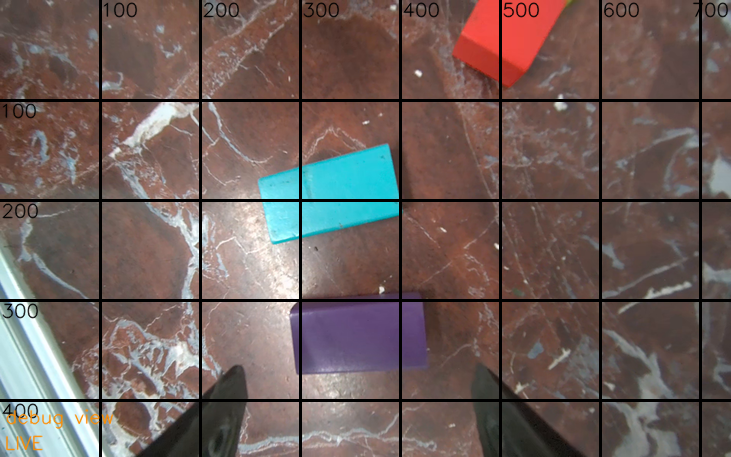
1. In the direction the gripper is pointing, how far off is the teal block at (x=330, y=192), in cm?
Roughly 4.5cm ahead of the tips.
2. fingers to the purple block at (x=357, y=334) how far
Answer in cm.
I'd put it at 2.1cm.
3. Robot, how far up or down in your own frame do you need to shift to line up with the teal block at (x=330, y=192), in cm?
Jog 5.1cm up.
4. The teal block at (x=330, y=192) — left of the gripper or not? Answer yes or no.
yes
